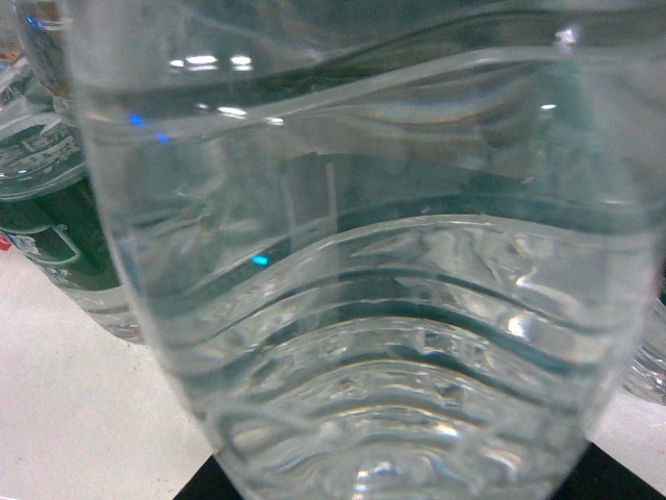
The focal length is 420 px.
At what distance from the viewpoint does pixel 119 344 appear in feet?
0.770

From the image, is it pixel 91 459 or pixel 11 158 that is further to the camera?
pixel 91 459

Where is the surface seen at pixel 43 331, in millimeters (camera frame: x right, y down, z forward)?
(-177, 41, 245)

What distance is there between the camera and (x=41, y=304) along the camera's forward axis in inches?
10.10

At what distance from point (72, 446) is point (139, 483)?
0.043 meters

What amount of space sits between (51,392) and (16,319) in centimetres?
6.3

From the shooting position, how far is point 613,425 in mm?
180

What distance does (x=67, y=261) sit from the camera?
16.4 cm

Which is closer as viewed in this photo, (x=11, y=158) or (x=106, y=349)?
(x=11, y=158)

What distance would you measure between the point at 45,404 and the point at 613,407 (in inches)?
10.83

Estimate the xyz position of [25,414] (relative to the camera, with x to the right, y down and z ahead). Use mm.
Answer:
(-164, 78, 215)

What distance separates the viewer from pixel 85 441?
20.4 centimetres

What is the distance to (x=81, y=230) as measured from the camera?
0.154 meters

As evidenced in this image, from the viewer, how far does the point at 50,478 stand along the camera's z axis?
0.195 m

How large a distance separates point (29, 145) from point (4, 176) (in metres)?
0.015

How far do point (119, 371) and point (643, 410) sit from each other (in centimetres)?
25.9

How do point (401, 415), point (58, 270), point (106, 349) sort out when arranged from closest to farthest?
1. point (401, 415)
2. point (58, 270)
3. point (106, 349)

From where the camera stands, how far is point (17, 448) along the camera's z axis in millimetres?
204

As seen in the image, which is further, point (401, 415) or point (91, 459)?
point (91, 459)

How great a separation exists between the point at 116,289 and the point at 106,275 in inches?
0.44

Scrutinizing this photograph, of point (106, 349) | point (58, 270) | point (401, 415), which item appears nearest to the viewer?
point (401, 415)

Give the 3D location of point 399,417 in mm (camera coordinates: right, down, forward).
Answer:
(15, 40, 107)

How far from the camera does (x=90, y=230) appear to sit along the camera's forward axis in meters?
0.155
